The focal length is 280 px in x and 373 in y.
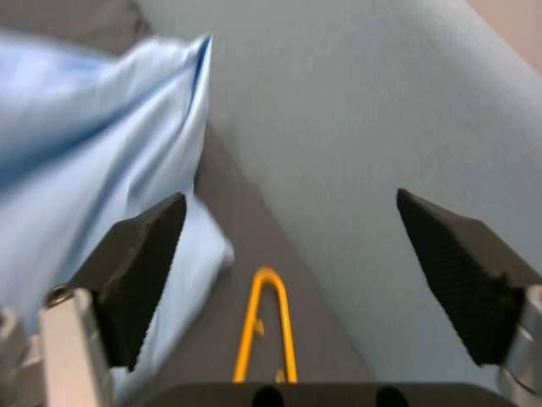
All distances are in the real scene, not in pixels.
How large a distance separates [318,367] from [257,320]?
11.0 centimetres

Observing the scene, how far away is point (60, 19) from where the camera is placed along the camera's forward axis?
0.415m

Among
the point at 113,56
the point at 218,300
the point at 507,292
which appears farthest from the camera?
the point at 113,56

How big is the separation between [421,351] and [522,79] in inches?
12.27

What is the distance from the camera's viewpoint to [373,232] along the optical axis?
0.438 metres

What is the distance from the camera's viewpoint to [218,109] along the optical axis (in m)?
0.569

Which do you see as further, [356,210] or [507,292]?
[356,210]

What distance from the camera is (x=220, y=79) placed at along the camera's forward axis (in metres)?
0.556

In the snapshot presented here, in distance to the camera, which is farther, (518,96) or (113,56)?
(113,56)

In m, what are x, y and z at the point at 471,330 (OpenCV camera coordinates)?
(0.060, 0.028, 0.081)

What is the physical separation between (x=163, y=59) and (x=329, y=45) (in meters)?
0.257

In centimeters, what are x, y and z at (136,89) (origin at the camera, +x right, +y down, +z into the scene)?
(-14.0, -9.1, 28.9)

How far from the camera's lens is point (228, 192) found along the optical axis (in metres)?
0.468

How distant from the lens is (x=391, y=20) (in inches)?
15.31

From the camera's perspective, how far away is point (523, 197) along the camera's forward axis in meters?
0.339

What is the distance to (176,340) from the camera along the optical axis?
27.2 cm

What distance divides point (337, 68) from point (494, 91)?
0.205m

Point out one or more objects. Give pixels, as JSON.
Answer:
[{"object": "hanger", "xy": [251, 317]}]
